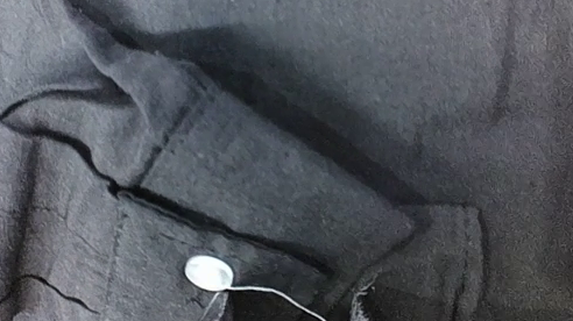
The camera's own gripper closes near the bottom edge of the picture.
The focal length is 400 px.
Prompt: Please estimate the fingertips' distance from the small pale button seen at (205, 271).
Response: 2.4 cm

